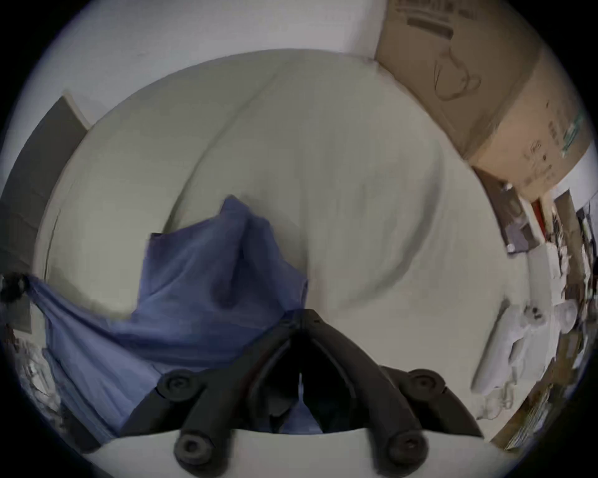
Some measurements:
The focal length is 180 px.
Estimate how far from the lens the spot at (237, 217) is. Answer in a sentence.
The depth at the spot at (237, 217) is 13.6 centimetres.
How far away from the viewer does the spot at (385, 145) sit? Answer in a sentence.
The range from the camera to the spot at (385, 145) is 17.6 centimetres.
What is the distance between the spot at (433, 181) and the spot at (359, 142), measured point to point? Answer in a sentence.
The vector from the spot at (433, 181) to the spot at (359, 142) has a length of 10.1 centimetres.
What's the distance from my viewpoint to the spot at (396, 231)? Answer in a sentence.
In this image, the depth of the spot at (396, 231) is roughly 13.9 centimetres.
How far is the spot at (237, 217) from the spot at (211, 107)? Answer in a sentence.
The direct distance between the spot at (237, 217) and the spot at (211, 107) works out to 21.1 centimetres.
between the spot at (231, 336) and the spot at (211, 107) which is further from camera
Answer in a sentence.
Between the spot at (211, 107) and the spot at (231, 336), the one that lies farther from the camera is the spot at (211, 107).
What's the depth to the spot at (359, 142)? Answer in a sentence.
Relative to the camera, the spot at (359, 142) sits at a depth of 17.4 centimetres.
